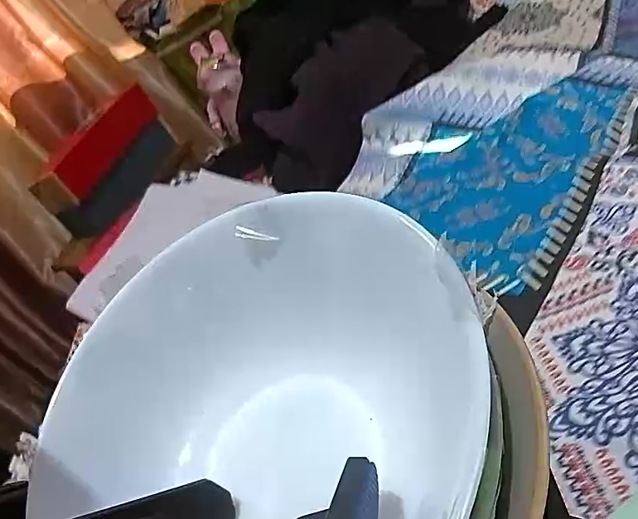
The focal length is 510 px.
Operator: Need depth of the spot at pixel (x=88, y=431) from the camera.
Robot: 16 cm.
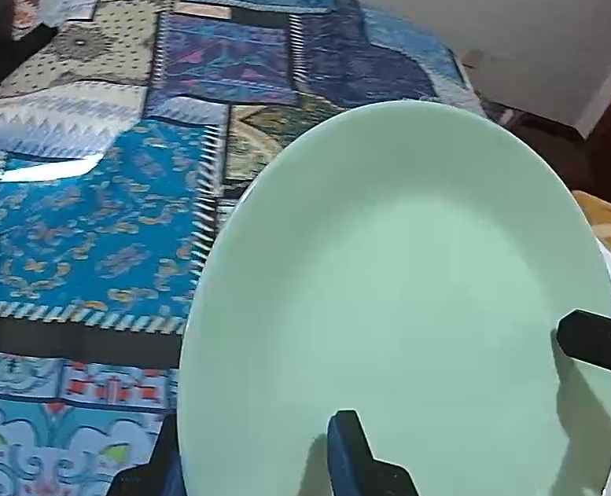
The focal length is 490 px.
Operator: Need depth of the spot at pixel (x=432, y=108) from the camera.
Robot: 15 cm.
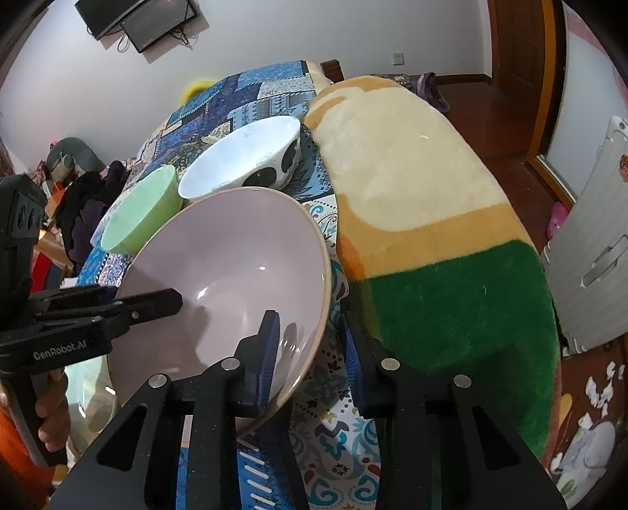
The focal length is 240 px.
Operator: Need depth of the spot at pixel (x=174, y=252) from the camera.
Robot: 17 cm.
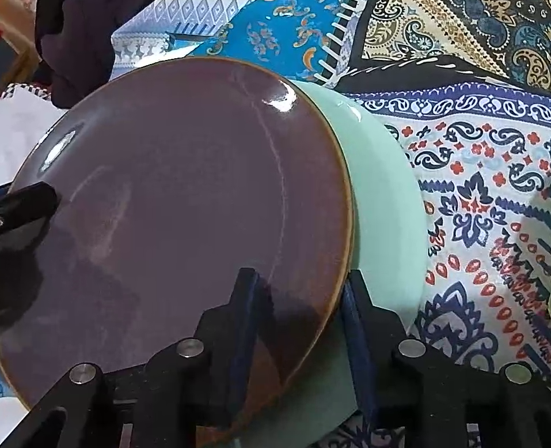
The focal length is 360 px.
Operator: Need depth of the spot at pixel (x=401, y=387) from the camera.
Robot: 7 cm.
